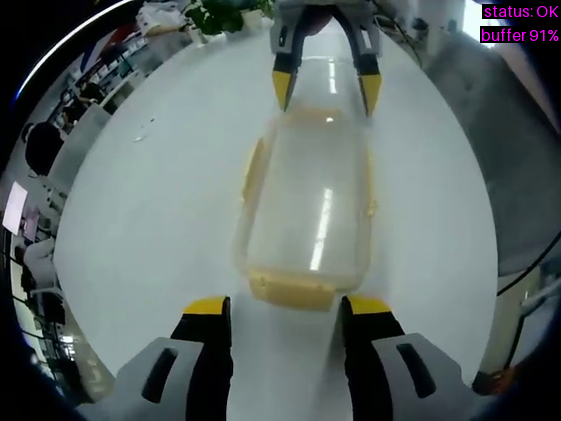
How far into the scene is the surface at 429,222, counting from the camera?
about 5.2 in
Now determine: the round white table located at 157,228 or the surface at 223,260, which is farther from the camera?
the round white table located at 157,228
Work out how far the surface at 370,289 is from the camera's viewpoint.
about 4.9 in
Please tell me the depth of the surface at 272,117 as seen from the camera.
about 8.3 in
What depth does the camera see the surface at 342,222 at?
about 5.8 in
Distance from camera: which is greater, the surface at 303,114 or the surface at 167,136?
the surface at 167,136
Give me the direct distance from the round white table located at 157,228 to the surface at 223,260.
about 3.8 in
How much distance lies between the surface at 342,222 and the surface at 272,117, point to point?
about 6.1 in
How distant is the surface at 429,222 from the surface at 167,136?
about 14.6 in
